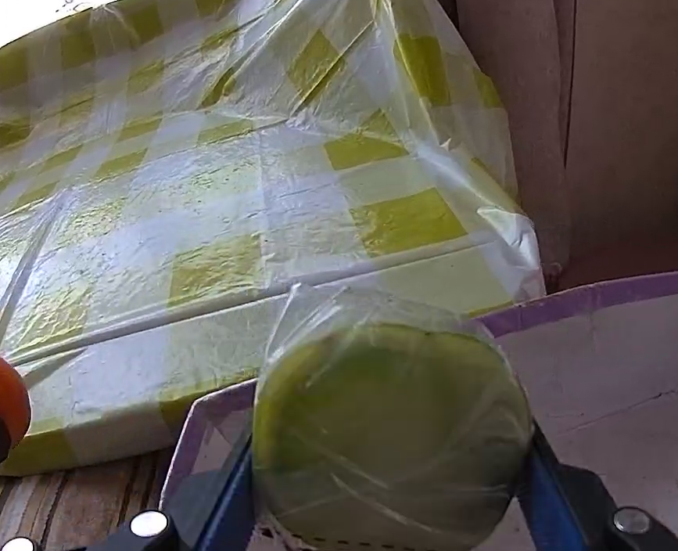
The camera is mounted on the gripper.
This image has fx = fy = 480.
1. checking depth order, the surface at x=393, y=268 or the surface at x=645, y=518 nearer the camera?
surface at x=645, y=518
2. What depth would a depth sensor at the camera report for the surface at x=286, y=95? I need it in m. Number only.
0.435
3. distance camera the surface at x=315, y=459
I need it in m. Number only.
0.091
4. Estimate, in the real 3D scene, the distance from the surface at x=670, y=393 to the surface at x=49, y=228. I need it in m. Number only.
0.502
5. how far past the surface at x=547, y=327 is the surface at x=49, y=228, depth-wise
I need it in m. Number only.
0.152
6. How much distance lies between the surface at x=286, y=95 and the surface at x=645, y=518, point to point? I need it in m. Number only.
0.441
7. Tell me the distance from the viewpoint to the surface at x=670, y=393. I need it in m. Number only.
0.265
